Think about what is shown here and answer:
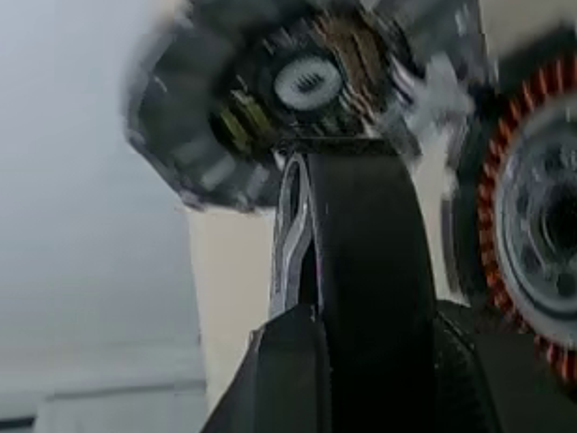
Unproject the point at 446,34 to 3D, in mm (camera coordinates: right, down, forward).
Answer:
(38, -44, 179)

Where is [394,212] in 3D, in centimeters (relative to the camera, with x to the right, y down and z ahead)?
(1.4, 0.0, 9.8)

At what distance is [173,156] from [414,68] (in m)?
0.064

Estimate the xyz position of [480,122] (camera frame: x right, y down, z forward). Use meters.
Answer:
(0.052, -0.025, 0.199)

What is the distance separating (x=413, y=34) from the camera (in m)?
0.177

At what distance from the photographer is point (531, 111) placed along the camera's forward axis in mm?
182

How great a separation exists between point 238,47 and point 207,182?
3.9 cm

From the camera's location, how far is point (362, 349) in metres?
0.086

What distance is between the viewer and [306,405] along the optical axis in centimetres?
7.2

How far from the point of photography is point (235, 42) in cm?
16.5

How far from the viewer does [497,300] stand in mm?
194

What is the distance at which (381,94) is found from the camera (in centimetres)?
19.0

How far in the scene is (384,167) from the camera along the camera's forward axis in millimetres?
104

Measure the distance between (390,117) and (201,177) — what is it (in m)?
0.052

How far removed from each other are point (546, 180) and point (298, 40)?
6.9 cm

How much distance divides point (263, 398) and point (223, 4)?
0.103 metres

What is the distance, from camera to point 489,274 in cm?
19.6
